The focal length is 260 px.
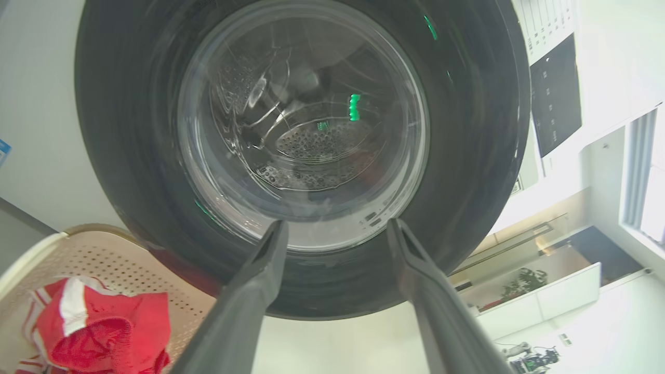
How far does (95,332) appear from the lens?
0.250m

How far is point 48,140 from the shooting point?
273 millimetres

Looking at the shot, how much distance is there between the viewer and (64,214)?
323 mm

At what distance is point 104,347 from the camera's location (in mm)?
250

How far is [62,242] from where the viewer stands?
0.307 metres

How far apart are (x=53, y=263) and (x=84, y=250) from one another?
0.037 meters

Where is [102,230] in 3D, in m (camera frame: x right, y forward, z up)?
(-0.317, 0.346, -0.068)

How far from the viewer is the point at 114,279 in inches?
14.29

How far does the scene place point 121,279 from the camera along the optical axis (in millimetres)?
367

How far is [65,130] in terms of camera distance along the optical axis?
27.0 centimetres

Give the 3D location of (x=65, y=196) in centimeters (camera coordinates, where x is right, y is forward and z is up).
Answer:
(-33.5, 31.1, -1.8)

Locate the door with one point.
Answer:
(130, 130)
